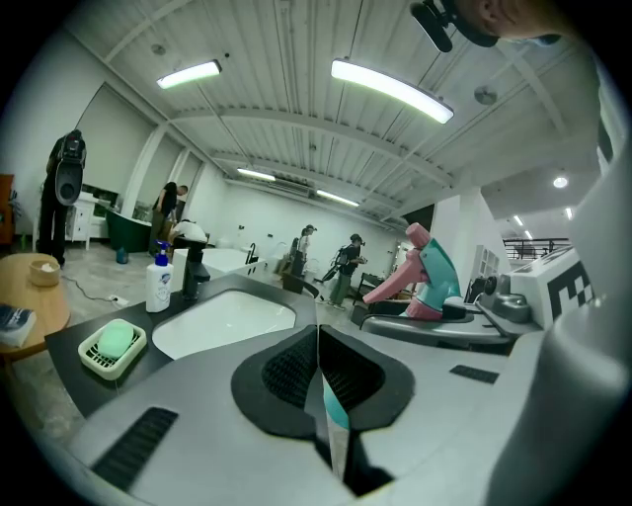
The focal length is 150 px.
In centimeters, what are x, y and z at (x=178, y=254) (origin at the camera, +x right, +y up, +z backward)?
(-143.2, -2.1, -121.6)

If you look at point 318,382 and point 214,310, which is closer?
point 318,382

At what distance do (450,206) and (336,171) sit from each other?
2.49 metres

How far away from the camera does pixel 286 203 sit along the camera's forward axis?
4633 mm

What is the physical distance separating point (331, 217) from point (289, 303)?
14.146 feet

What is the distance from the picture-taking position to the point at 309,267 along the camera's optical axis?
467.1cm

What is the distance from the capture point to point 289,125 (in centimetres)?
180.4

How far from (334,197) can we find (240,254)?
2.78 m

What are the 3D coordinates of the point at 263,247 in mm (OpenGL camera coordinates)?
(-1716, 156, -4623)

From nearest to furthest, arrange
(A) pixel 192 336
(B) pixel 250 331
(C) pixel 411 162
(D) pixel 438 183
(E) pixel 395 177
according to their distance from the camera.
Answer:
1. (A) pixel 192 336
2. (B) pixel 250 331
3. (C) pixel 411 162
4. (D) pixel 438 183
5. (E) pixel 395 177

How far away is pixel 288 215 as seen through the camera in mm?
4645

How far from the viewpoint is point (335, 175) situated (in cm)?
337.8

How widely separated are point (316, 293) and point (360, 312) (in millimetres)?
1172

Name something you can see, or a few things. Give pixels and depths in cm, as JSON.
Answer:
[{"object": "spray bottle", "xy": [428, 283], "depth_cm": 10.8}]

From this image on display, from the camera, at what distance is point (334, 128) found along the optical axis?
176.8cm

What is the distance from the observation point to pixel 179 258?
3.996 ft

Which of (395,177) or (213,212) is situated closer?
(395,177)

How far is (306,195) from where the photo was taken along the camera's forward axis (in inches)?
175.24
